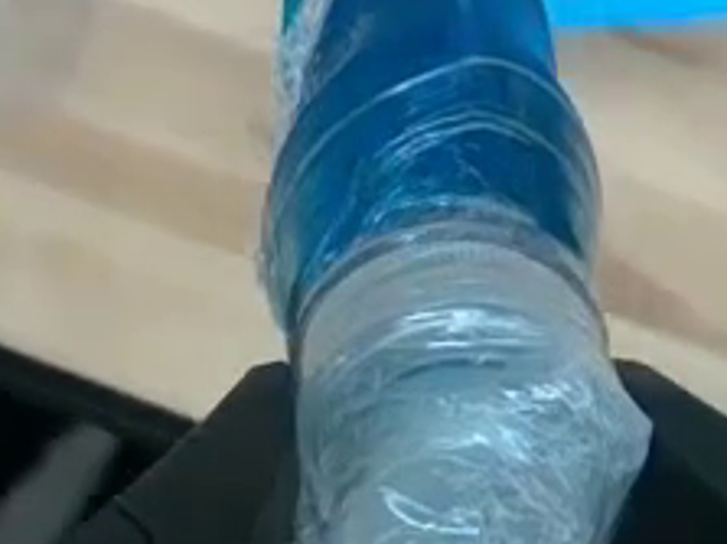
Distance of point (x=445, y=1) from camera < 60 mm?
no

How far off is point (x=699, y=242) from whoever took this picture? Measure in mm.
307 mm

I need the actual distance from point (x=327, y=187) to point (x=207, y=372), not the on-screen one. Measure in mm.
264 mm

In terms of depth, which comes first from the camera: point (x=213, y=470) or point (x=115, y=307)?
point (x=213, y=470)

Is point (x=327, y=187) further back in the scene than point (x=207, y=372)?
no

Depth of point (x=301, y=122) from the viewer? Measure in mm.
131 mm

